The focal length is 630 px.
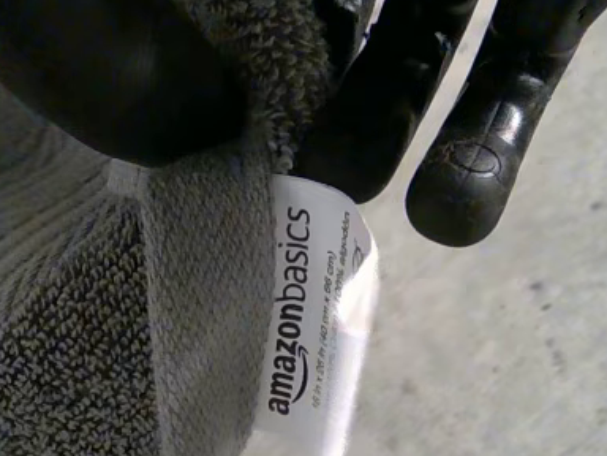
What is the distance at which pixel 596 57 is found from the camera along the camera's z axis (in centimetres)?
69.8

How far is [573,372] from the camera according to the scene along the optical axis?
2.059ft

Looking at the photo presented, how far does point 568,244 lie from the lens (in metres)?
0.653

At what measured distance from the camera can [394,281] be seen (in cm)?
62.5

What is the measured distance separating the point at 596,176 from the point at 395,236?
227mm

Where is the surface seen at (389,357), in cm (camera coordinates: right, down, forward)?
(8.3, 12.5, 60.9)

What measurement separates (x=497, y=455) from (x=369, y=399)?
134 mm

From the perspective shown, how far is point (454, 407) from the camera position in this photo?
0.605 m

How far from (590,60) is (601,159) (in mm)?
109

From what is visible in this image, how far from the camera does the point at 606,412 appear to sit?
625 mm

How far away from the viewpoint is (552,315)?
0.636 metres

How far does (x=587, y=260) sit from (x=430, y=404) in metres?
0.220

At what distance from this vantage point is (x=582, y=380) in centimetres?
62.7

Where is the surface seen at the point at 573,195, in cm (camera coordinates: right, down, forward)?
(27.7, -3.3, 66.4)
